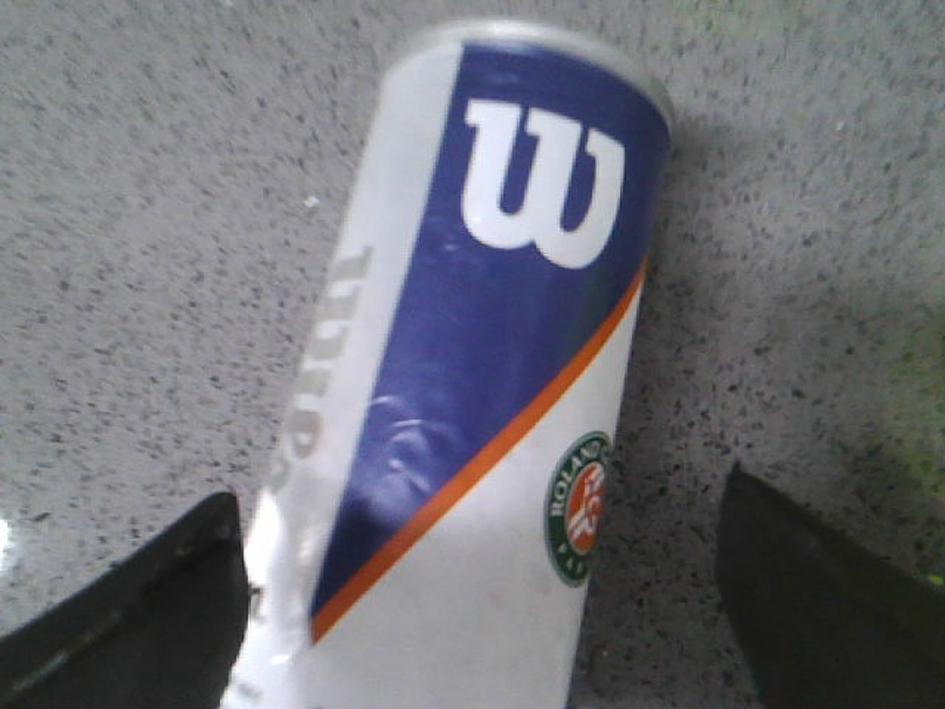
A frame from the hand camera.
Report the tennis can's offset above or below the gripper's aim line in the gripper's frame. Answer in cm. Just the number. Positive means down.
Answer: -1.5
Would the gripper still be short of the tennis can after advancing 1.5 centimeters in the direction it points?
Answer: yes
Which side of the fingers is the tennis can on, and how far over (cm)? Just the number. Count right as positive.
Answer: -0.2
